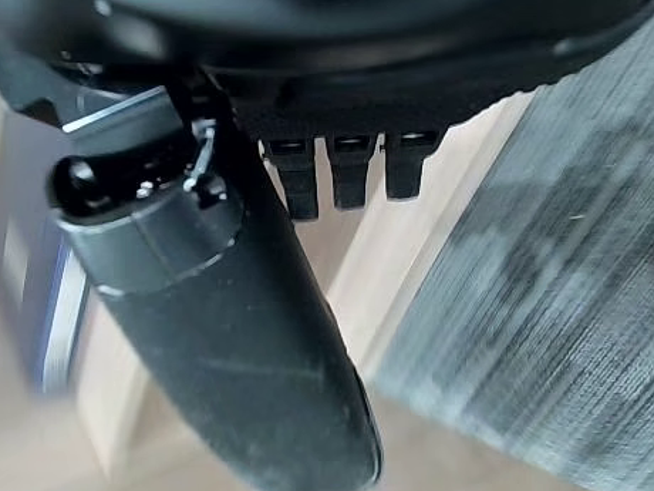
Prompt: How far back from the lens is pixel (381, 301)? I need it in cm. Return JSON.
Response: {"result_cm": 57.1}

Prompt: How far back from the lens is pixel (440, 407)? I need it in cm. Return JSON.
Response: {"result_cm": 69.5}

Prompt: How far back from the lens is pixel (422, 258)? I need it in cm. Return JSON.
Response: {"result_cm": 55.0}

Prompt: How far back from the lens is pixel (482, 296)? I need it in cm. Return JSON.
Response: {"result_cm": 65.3}

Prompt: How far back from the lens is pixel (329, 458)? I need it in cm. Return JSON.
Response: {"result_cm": 8.0}

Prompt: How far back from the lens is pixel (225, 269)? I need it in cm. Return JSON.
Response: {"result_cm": 6.0}

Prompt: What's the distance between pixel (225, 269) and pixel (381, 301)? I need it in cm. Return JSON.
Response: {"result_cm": 52.2}

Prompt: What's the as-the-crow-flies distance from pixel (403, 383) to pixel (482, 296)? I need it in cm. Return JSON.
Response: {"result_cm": 20.5}

